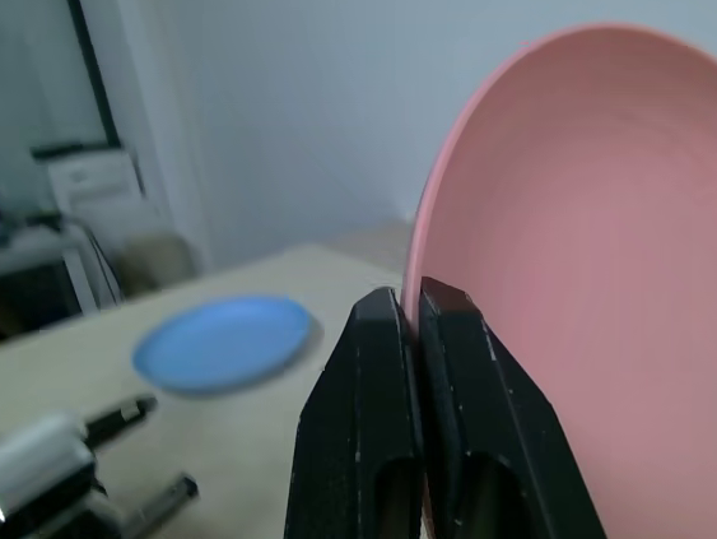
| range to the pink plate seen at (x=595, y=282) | 135 millimetres |
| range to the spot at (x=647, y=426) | 131 millimetres |
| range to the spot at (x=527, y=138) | 123 millimetres |
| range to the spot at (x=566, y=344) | 127 millimetres |
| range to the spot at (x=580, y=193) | 137 millimetres |
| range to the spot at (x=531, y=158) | 126 millimetres |
